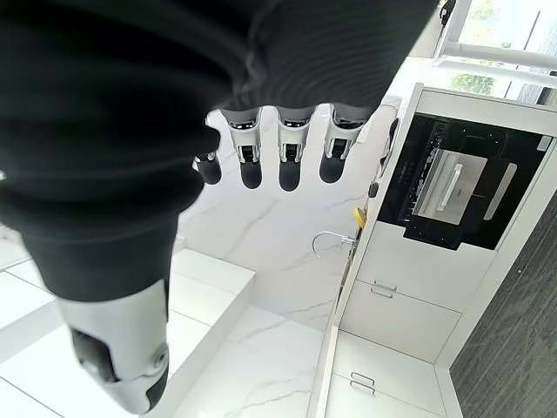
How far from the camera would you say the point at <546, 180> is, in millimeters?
It's roughly 1141 millimeters from the lens.
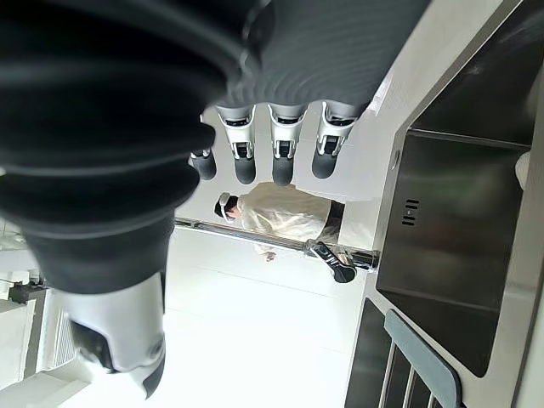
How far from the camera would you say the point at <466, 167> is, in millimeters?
It's roughly 407 millimeters from the lens.
